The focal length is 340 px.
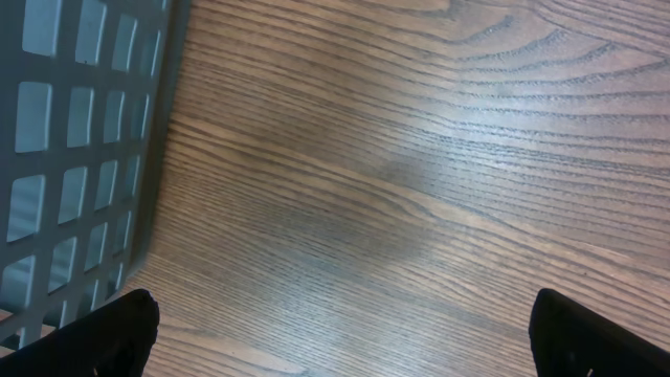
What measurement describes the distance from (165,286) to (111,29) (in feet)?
0.639

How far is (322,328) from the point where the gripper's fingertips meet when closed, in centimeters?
18.1

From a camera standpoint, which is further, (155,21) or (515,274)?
(515,274)

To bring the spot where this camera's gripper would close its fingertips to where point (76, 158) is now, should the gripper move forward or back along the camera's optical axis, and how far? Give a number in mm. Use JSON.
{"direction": "forward", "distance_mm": 55}

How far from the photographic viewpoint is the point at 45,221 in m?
0.142

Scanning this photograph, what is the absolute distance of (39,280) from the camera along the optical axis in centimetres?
14.9

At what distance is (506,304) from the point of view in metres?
0.085

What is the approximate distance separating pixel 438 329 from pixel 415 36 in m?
0.206

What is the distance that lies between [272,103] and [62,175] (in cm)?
12.9

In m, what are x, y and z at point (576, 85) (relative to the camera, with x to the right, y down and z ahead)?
(0.150, -0.065, 0.211)

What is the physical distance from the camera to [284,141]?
0.784 feet

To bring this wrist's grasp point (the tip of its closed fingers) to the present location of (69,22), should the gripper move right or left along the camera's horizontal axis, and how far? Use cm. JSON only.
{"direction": "left", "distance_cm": 10.1}

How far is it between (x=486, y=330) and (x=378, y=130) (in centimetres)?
16.5

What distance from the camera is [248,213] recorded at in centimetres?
25.1

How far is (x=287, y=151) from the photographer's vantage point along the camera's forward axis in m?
0.240

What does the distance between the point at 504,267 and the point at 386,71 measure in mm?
157

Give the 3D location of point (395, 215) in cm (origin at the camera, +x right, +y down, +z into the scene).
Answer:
(4.1, 1.8, 23.9)

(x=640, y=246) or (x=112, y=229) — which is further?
(x=640, y=246)

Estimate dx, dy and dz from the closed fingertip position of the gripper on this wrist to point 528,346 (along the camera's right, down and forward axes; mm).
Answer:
(46, 3, -15)

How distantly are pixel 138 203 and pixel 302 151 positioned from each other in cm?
11.3

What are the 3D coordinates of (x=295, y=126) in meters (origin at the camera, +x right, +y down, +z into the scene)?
(-0.029, -0.044, 0.236)

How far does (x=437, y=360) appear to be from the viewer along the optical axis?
0.836 ft

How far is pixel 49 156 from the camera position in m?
0.135

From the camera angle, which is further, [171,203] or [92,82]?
[171,203]

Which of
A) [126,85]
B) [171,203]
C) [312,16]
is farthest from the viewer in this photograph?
[171,203]

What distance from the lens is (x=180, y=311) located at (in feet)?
0.898

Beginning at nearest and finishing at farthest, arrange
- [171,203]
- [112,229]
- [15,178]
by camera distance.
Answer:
1. [15,178]
2. [112,229]
3. [171,203]
